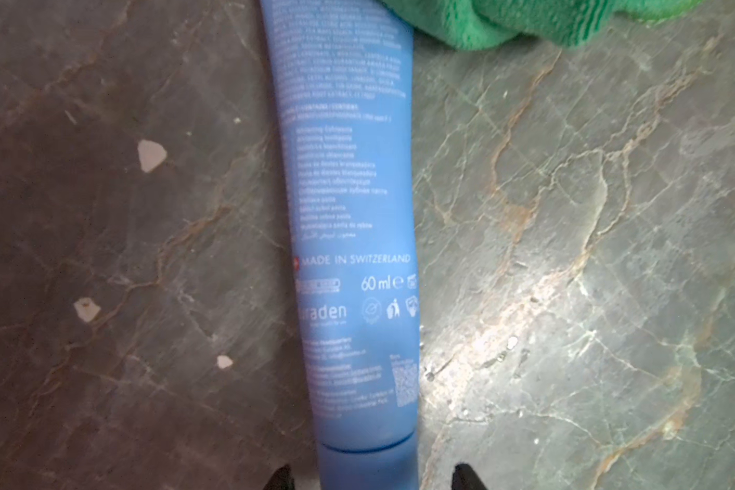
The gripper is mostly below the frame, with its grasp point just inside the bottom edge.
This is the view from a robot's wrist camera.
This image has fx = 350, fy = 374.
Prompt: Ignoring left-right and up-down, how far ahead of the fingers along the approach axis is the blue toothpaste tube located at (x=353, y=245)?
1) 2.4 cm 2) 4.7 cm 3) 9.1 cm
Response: 1

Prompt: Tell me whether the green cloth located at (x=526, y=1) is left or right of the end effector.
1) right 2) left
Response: 1

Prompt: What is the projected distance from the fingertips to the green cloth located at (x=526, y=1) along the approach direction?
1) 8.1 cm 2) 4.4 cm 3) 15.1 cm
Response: 2

